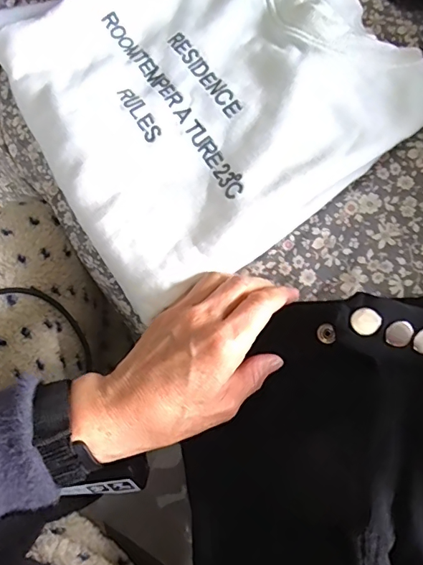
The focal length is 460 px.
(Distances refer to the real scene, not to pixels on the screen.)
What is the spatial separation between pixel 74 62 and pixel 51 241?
0.154 metres

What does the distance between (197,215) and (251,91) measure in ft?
0.340

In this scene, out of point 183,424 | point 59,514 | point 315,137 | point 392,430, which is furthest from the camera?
point 59,514

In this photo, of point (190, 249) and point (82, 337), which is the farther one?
point (82, 337)

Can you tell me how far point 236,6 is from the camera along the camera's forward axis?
15.19 inches

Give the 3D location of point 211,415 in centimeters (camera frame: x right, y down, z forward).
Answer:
(-0.1, 8.1, 28.4)

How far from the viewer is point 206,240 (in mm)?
333

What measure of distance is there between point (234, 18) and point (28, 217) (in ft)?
0.811

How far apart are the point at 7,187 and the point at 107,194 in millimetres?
269

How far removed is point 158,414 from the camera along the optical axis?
0.267m

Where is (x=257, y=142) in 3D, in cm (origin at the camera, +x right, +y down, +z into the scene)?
(3.3, -10.3, 34.3)

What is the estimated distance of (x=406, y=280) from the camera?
0.337 meters

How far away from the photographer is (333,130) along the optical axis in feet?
1.116

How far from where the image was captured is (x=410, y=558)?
297 millimetres

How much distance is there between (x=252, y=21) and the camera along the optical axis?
381 millimetres

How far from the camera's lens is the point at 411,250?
1.130 feet

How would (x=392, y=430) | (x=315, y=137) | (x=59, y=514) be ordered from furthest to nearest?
(x=59, y=514) → (x=315, y=137) → (x=392, y=430)

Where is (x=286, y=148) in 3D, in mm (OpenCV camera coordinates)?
(53, -97, 338)

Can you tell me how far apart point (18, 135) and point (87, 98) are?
0.111 meters

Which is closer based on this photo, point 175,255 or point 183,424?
point 183,424

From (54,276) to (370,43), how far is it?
0.320 meters

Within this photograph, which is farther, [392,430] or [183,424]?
[392,430]

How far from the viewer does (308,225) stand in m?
0.359
